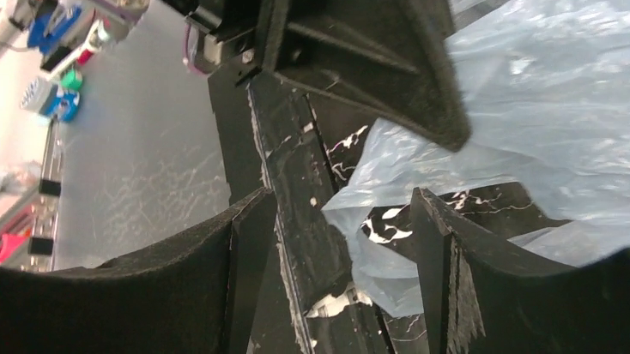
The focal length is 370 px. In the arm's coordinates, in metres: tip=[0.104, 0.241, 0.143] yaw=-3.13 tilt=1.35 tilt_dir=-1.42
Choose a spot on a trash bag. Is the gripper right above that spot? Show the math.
Trash bag: pixel (588, 63)
Spot straight below the gripper: (358, 204)
Error right in the picture ~ 0.093 m
Error up in the picture ~ 0.024 m
Picture right, in the arm's axes = (cos(yaw), sin(yaw)) = (cos(-3.13), sin(-3.13)) = (-1.000, -0.012)
Picture up, in the arm's axes = (-sin(yaw), cos(yaw)) = (0.012, -1.000)
Move = error right * picture right + error up * picture up = 0.093 * (-1.000, -0.012) + 0.024 * (0.012, -1.000) = (-0.093, -0.025) m
Target = tip + move = (0.104, 0.241) + (-0.093, -0.025) = (0.011, 0.216) m
Length of the move = sqrt((-0.093)**2 + (-0.025)**2) = 0.096 m
Lined up (within 0.02 m)? 0.096 >= 0.02, so no
